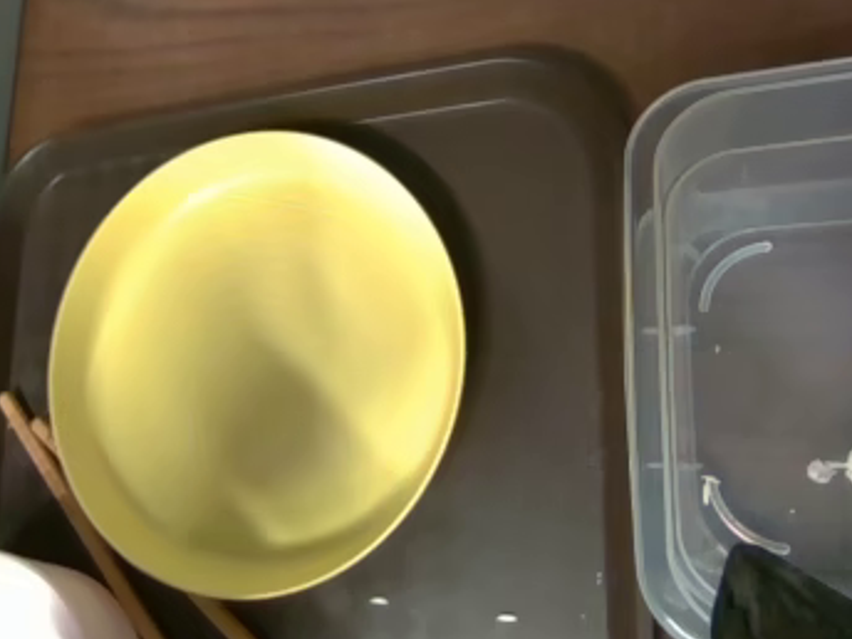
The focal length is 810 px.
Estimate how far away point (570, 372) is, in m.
0.287
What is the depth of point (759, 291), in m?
0.265
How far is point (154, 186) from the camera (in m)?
0.353
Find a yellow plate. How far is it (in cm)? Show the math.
Pixel: (256, 350)
Edges: (182, 588), (330, 141)
Size in the image = √((330 − 182)² + (588 − 141)²) = 471 px
Real size ≈ 18.6 cm
Distance from the camera = focal length × real size / size in the image = 810 × 18.6 / 471 = 32.0 cm
